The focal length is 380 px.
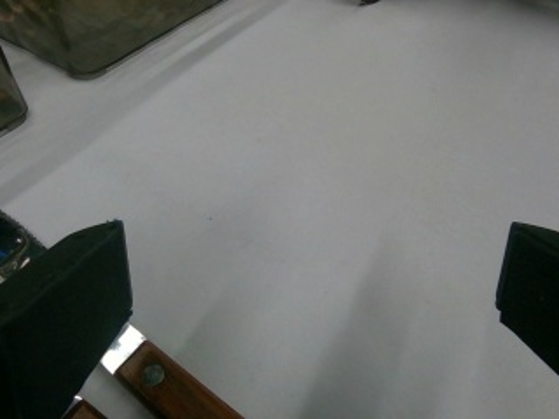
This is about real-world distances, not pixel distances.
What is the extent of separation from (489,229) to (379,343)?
81 millimetres

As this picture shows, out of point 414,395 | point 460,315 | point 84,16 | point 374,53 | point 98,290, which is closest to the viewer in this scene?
point 98,290

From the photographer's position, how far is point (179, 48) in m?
0.219

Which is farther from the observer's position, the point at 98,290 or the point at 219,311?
the point at 219,311

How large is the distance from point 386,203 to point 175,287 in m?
0.098

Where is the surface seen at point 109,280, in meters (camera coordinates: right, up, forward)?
(-0.035, -0.014, 0.077)

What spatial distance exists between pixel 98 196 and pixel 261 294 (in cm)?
7.6

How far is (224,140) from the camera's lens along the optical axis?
17.9cm

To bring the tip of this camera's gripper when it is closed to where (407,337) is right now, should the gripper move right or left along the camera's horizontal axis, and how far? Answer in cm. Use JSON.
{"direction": "right", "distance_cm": 3.6}

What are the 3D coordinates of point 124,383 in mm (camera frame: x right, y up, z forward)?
(-44, -50, 108)

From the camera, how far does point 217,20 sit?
24.5cm

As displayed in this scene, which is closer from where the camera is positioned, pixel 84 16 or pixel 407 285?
pixel 407 285

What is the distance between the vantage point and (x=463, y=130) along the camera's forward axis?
0.700 ft

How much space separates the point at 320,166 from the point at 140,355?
0.361 feet

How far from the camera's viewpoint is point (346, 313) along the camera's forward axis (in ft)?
0.445

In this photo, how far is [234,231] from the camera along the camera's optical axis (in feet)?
0.491

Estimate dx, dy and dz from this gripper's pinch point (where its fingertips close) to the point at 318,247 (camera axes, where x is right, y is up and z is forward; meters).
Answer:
(0.006, -0.007, 0.038)

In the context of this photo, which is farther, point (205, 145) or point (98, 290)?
point (205, 145)

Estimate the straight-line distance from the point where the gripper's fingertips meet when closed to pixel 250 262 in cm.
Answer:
3.8

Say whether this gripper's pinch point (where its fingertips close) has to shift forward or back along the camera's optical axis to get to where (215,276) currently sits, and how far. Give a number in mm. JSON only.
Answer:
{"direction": "forward", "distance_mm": 23}

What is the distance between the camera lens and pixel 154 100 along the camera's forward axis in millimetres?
189

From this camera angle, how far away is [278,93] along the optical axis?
208 millimetres

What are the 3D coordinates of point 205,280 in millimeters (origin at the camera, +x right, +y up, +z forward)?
(-26, -25, 135)

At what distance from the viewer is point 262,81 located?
21.2cm

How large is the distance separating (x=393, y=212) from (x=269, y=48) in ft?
0.435

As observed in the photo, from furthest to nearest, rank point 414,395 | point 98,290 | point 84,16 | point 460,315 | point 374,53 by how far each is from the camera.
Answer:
1. point 374,53
2. point 84,16
3. point 460,315
4. point 414,395
5. point 98,290

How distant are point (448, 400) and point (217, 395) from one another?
2.92 inches
